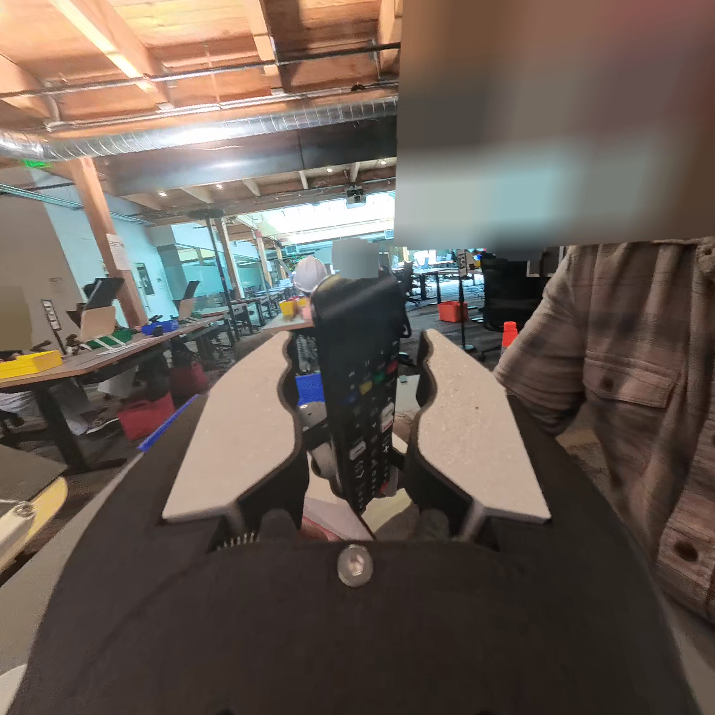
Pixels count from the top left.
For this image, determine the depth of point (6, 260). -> 495.9 centimetres
